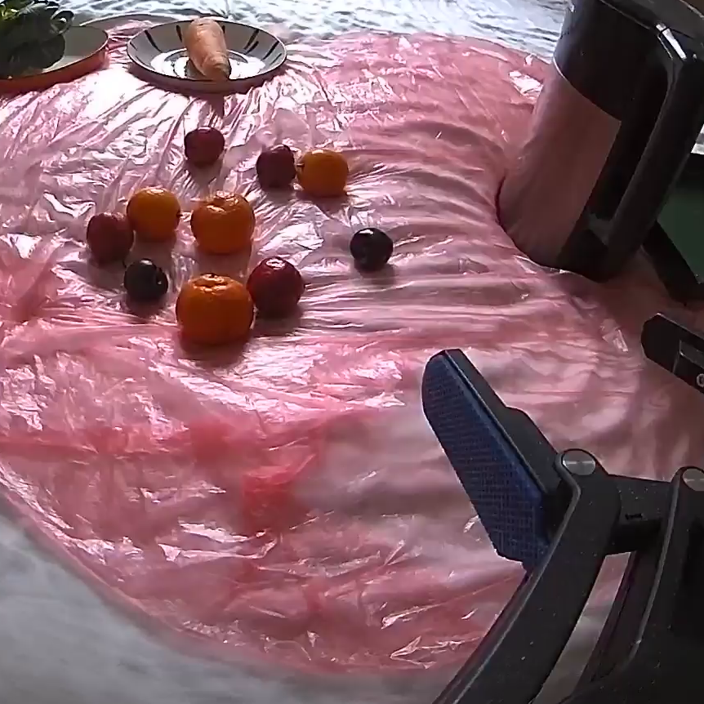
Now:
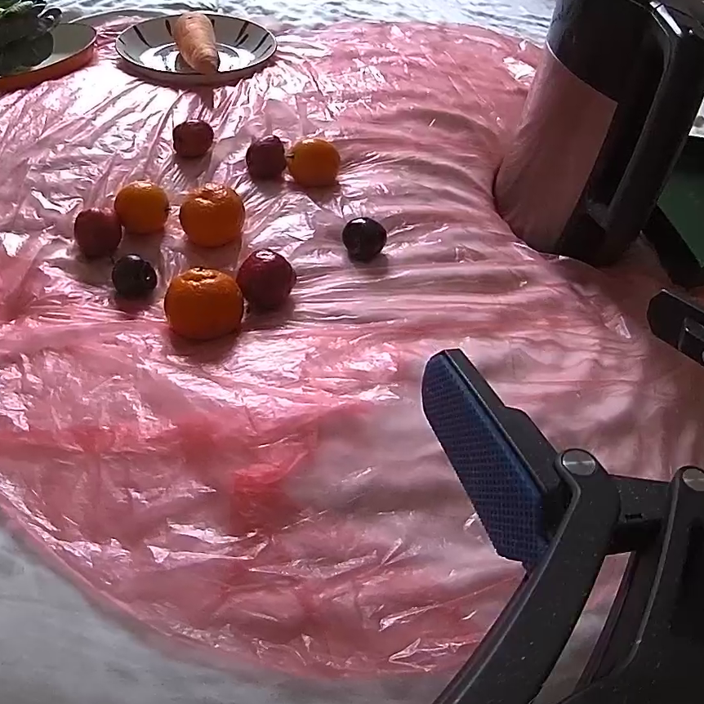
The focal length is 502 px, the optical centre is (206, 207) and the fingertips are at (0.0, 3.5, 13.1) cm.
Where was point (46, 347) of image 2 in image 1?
[59, 349]
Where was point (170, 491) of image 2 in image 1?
[182, 491]
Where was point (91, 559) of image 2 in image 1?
[103, 556]
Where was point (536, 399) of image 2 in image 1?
[536, 408]
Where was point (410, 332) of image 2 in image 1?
[414, 341]
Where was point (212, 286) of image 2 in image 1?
[224, 292]
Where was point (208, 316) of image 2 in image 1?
[219, 321]
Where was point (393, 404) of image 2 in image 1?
[398, 411]
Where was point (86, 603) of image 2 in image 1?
[99, 599]
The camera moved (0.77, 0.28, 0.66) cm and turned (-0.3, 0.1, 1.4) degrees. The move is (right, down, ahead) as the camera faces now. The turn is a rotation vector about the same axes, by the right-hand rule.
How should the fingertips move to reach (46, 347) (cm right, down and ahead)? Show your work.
In image 1: (59, 349)
Lens distortion: too large to triangulate
Estimated depth ~ 26.6 cm
Right of the camera ~ -9.0 cm
Down from the camera ~ 7.9 cm
Offset = (right, down, depth) - fingertips = (-9.0, 7.9, 26.6) - (0.0, 3.5, 13.1) = (-9.0, 4.4, 13.5) cm
Between the fingers? no
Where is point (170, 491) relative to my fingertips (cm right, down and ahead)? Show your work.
In image 1: (182, 491)
Lens distortion: too large to triangulate
Estimated depth ~ 19.5 cm
Right of the camera ~ -1.6 cm
Down from the camera ~ 12.4 cm
Offset = (right, down, depth) - fingertips = (-1.6, 12.4, 19.5) - (0.0, 3.5, 13.1) = (-1.6, 8.9, 6.4) cm
Between the fingers? no
